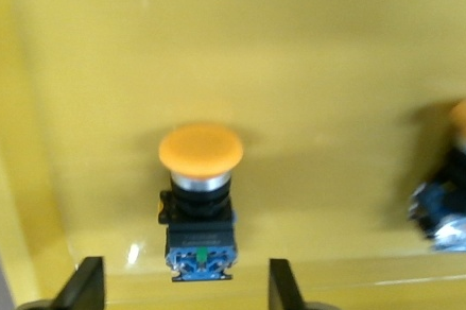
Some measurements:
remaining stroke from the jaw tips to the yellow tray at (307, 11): 1.4 inches
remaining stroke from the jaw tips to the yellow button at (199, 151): 1.1 inches
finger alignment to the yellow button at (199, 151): 0.1 inches right, then 1.8 inches up
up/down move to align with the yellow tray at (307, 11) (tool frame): 4.3 inches up
